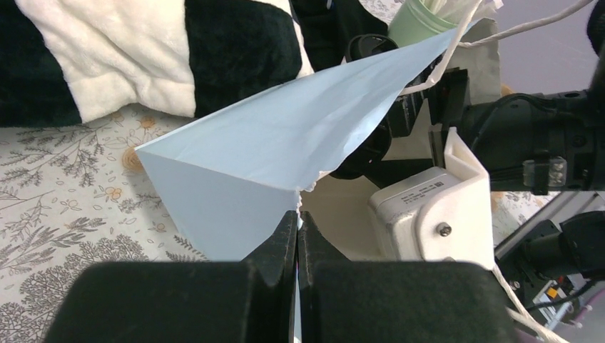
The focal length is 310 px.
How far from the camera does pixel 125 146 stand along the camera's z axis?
0.38 m

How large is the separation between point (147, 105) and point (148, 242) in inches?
6.47

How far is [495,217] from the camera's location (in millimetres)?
539

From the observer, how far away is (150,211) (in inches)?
14.09

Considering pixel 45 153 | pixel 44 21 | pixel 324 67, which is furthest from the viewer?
pixel 324 67

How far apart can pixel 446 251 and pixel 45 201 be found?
0.39m

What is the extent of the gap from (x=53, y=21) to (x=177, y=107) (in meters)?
0.14

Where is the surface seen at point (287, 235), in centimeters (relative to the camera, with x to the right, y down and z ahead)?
(-0.6, 2.1, 10.6)

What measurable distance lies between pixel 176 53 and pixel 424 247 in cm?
32.9

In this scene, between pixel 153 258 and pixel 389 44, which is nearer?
pixel 153 258

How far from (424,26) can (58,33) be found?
18.78 inches

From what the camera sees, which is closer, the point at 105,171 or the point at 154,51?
the point at 154,51

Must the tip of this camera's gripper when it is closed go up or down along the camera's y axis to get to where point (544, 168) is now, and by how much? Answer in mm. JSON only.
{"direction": "up", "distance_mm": 22}

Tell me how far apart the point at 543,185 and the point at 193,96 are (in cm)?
35.9

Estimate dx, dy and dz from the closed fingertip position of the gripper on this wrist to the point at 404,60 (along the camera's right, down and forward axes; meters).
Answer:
(0.061, -0.085, 0.029)

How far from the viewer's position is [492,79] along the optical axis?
207 mm

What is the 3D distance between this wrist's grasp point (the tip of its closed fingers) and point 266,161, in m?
0.04

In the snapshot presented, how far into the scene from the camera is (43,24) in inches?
10.37

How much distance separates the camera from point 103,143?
0.37 m

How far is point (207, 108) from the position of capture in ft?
1.29

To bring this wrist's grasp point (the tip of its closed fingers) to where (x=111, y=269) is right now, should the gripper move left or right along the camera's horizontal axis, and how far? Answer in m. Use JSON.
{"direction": "left", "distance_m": 0.019}

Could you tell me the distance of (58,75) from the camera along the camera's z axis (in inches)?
11.63

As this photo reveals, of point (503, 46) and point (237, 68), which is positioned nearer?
point (237, 68)

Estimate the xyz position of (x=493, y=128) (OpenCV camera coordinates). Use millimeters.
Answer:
(108, -26, 173)

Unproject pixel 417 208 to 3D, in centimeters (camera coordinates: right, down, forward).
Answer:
(4.7, 1.4, 12.7)

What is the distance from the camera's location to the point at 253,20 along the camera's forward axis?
14.25 inches

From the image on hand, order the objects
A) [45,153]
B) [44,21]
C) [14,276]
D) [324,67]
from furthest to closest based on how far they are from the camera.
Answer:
1. [324,67]
2. [45,153]
3. [14,276]
4. [44,21]
